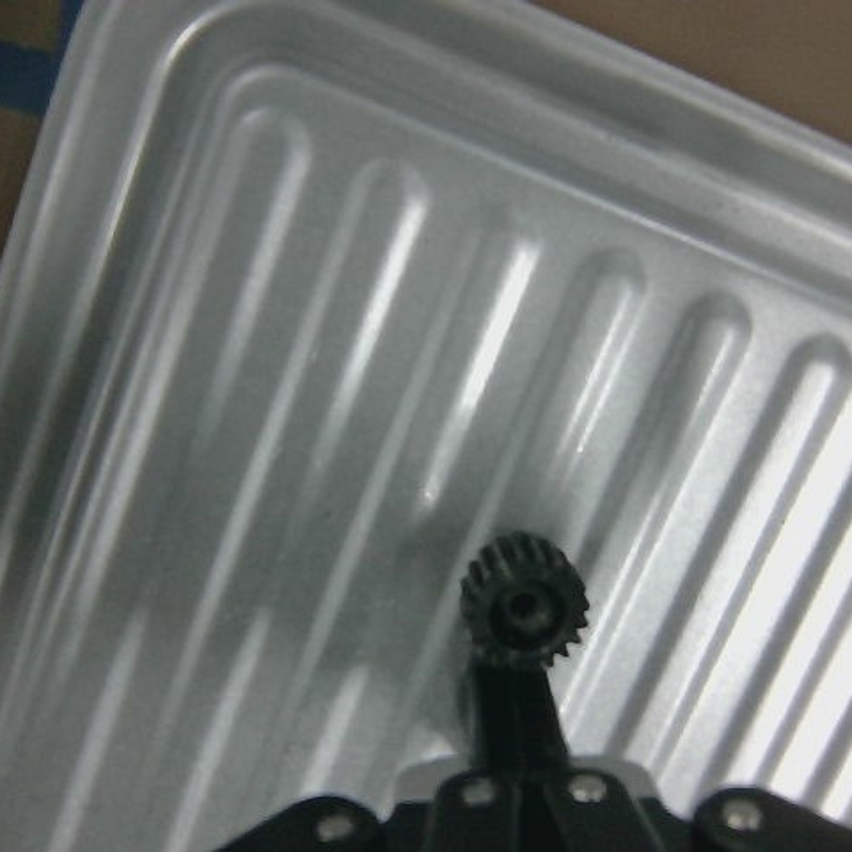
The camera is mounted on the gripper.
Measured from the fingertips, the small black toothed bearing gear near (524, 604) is 3 cm away.
